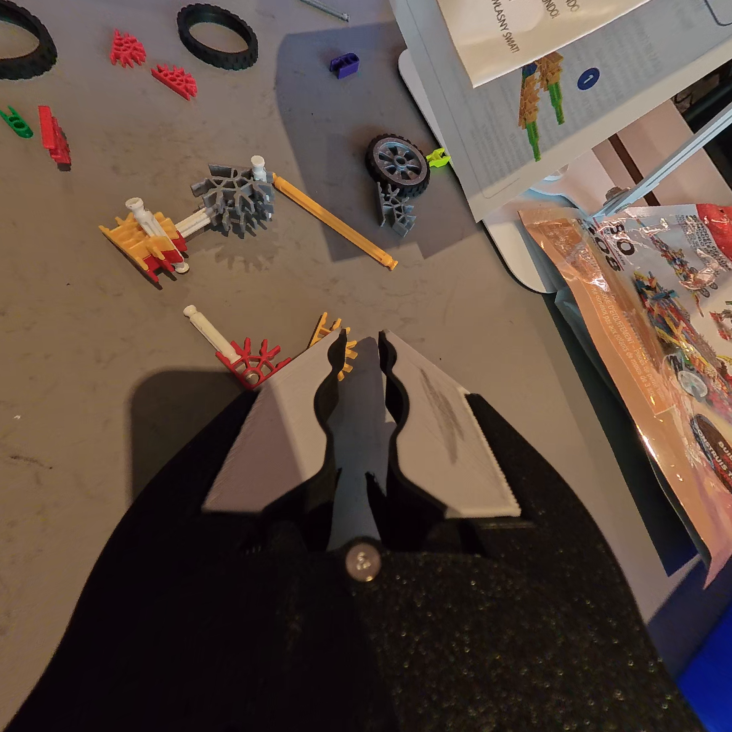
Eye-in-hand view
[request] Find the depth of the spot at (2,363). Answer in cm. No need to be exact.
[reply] 12 cm
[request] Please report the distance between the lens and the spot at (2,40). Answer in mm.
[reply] 152 mm
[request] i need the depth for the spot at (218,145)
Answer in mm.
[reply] 173 mm
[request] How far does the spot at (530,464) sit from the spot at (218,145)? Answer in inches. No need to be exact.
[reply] 8 in
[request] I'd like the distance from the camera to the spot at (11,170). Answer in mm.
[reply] 137 mm
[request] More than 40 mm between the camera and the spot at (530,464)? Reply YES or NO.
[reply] YES
